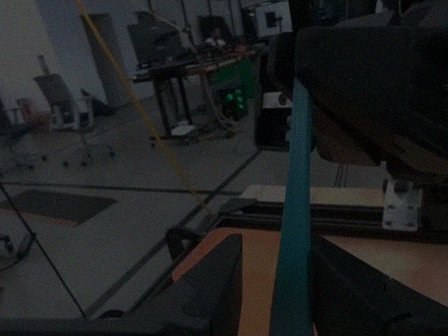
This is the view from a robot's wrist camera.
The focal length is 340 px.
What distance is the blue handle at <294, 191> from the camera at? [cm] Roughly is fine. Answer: Around 10 cm.
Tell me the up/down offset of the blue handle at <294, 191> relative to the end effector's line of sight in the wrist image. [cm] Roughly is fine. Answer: You need 2 cm up.
